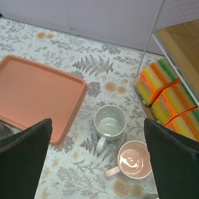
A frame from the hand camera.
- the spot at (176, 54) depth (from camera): 12.2 inches.
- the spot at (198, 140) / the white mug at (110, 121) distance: 9.8 inches.
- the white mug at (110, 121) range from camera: 20.3 inches.
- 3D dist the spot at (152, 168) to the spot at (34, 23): 31.3 inches.
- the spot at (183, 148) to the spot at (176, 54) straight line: 10.9 inches.
